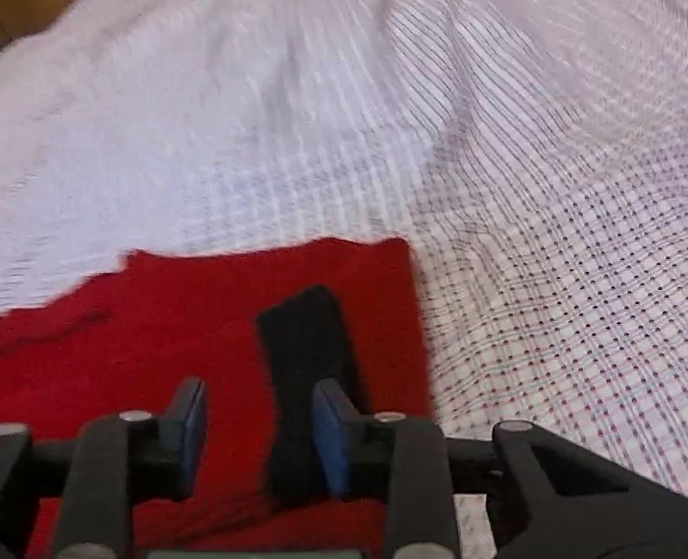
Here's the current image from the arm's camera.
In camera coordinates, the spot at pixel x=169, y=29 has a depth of 71 cm.
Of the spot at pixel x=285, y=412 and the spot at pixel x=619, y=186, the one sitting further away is the spot at pixel x=619, y=186.
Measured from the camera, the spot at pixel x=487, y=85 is 37 cm away.
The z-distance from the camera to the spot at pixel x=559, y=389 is 21 cm.
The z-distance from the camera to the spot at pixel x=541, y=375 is 22 cm.
